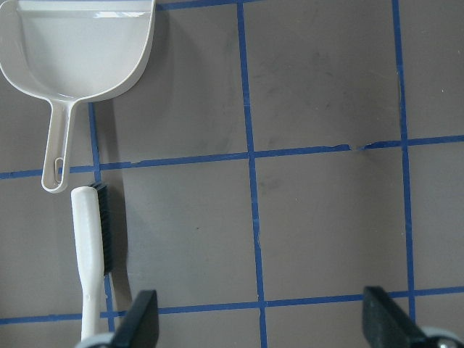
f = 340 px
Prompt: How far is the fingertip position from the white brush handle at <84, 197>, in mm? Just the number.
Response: 390

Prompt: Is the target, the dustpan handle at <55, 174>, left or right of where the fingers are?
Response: left

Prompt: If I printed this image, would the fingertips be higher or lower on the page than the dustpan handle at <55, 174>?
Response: lower

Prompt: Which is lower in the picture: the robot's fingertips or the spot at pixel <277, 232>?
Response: the robot's fingertips

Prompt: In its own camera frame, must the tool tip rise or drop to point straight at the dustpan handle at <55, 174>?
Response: up

